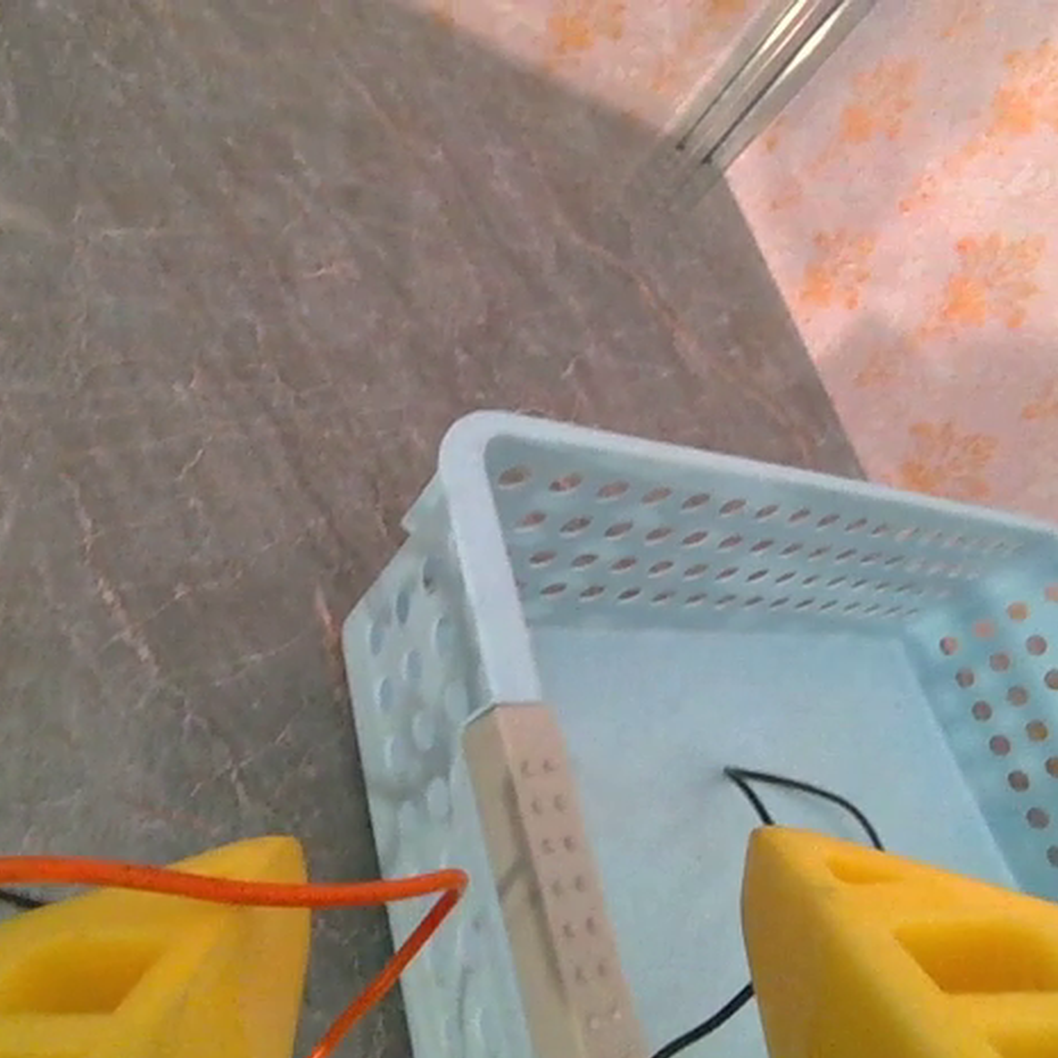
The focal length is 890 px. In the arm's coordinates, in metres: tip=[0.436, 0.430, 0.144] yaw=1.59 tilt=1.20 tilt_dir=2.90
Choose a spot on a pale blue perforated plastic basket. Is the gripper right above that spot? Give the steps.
Pale blue perforated plastic basket: pixel (888, 647)
Spot straight below the gripper: (183, 1037)
Offset right in the image ≈ 0.257 m
Offset up in the image ≈ 0.167 m
Image right, in the arm's axes = (cos(yaw), sin(yaw)) = (cos(1.59), sin(1.59)) = (-0.019, 1.000)
Image up, in the arm's axes = (-sin(yaw), cos(yaw)) = (-1.000, -0.019)
Move = offset right × image right + offset up × image up = 0.257 × (-0.019, 1.000) + 0.167 × (-1.000, -0.019) = (-0.172, 0.254) m
New position = tip + move = (0.436, 0.430) + (-0.172, 0.254) = (0.264, 0.684) m
Length of the move = √((-0.172)² + 0.254²) = 0.307 m
Lined up (within 0.02 m)? 0.307 ≥ 0.02, so no
